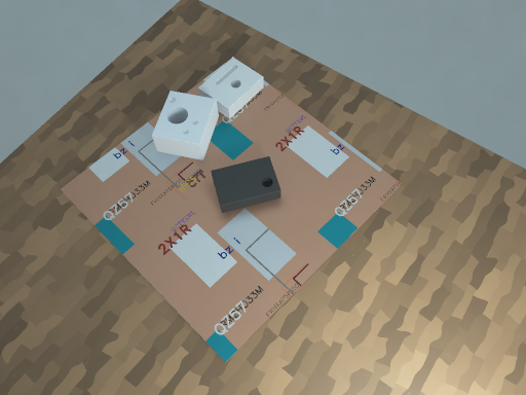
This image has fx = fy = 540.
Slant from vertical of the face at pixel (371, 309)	90 degrees
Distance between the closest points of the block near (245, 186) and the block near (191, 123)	4.4 centimetres
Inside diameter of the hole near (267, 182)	2.0 centimetres
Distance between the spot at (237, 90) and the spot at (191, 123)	12.6 centimetres
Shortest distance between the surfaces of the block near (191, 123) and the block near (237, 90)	0.8 centimetres
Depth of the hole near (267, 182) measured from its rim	1.4 centimetres
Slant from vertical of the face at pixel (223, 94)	90 degrees
